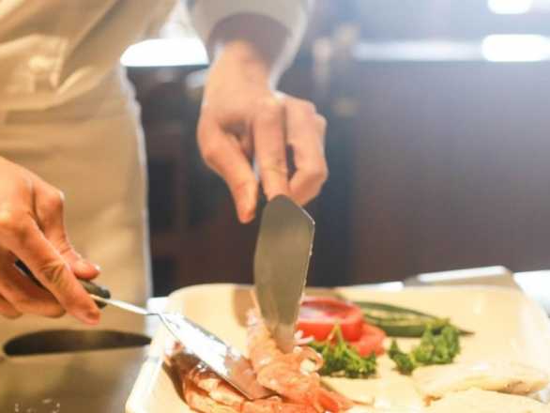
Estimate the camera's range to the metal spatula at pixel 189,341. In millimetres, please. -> 982 mm
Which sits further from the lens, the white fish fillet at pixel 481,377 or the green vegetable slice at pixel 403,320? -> the green vegetable slice
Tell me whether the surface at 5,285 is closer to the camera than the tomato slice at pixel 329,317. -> yes
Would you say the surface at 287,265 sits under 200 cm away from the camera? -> yes
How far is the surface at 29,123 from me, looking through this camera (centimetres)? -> 121.3 cm
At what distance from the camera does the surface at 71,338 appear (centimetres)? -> 110.8 cm
